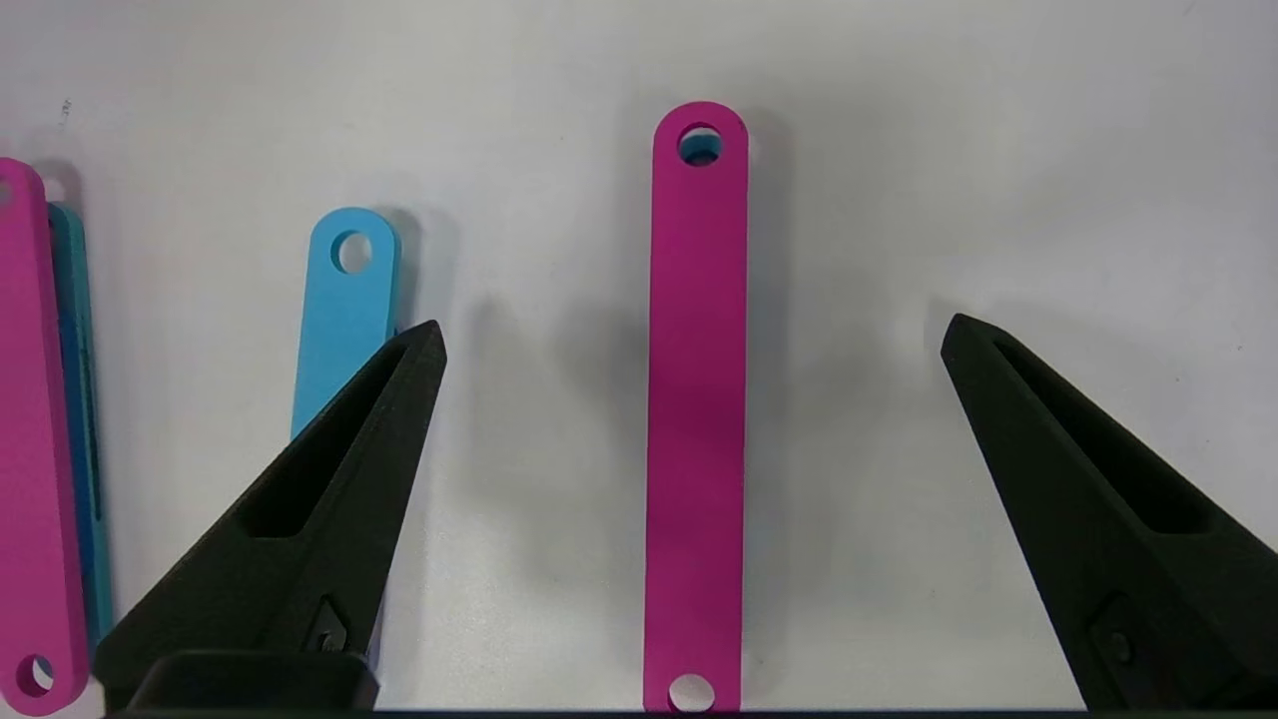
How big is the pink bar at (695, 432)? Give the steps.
Physical size ≈ 11.7 cm
Opposite edges: (692, 677), (701, 101)
Size in the image = sqrt((701 - 692)^2 + (677 - 101)^2) = 576 px
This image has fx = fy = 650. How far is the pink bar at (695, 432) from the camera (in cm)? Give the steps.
Distance from the camera = focal length * physical size / size in the image = 650 * 11.7 / 576 = 13.2 cm
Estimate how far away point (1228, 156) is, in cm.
13.3
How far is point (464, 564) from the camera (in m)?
0.147
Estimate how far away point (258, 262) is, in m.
0.156
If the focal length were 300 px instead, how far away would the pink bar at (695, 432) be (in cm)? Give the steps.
Distance from the camera = focal length * physical size / size in the image = 300 * 11.7 / 576 = 6.1 cm
